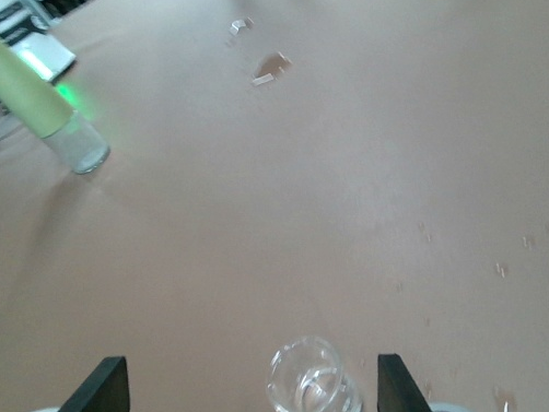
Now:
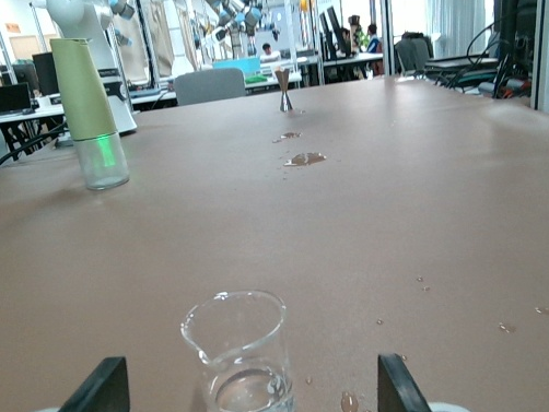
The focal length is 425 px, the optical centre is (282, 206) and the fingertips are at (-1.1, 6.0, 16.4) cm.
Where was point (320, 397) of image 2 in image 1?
[374, 377]
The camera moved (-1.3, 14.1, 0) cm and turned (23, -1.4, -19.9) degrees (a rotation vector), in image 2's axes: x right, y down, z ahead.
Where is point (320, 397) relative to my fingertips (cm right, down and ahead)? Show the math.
Same point in image 1: (374, 377)
Lens distortion: small
Corrected for the turn = (374, 377) rotated by (-23, 1.4, 19.9) degrees = (295, 663)
Disparity in y = 663 − 397 = 266 px
Pixels from centre = 663 − 206 = 457 px
Depth = (focal length × move down − pixels from centre × move ahead) ÷ disparity = (425 × 14.1 − 457 × 0) ÷ 266 = (5992.5 − 0) ÷ 266 = 5992.5 ÷ 266 = 22.5 cm
Right of the camera = (x − centre x) × depth ÷ focal length = (320 − 282) × 22.5 ÷ 425 = 2.0 cm
Down from the camera = (y − centre y) × depth ÷ focal length = (397 − 206) × 22.5 ÷ 425 = 10.1 cm
From the fingertips = (right, down, depth) − fingertips = (2.0, 10.1, 22.5) − (-1.1, 6.0, 16.4) = (3.1, 4.1, 6.1) cm
Would closing now pinch that exact spot? no
